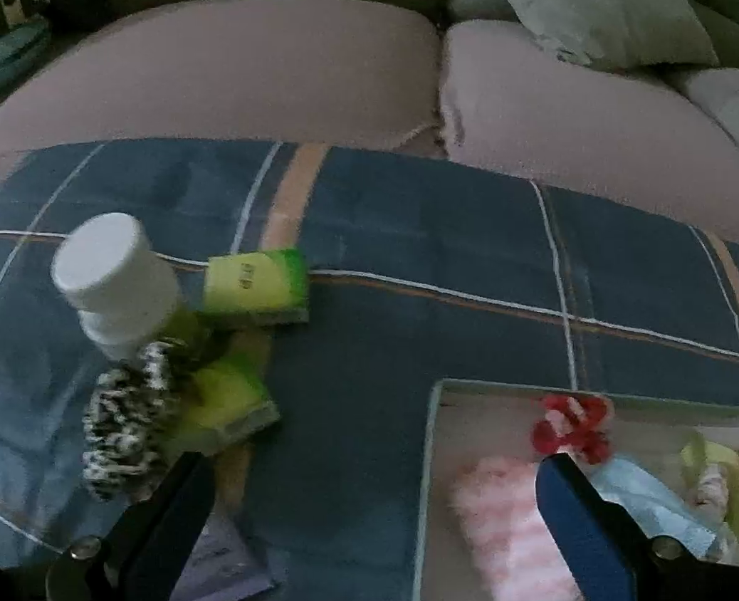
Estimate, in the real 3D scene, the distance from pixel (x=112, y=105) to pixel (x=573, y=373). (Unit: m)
0.566 m

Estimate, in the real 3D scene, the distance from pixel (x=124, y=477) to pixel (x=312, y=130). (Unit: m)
0.357 m

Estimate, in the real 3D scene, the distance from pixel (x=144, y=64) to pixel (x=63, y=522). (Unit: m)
0.572 m

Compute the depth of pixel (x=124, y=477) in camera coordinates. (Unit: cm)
16.7 cm

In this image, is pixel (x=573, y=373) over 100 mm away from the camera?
yes

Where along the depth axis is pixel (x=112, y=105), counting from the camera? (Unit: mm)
438 mm

